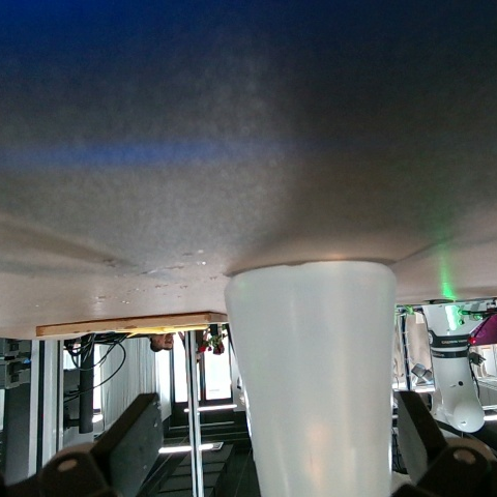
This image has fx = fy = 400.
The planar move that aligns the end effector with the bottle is 1 cm right and 2 cm up.
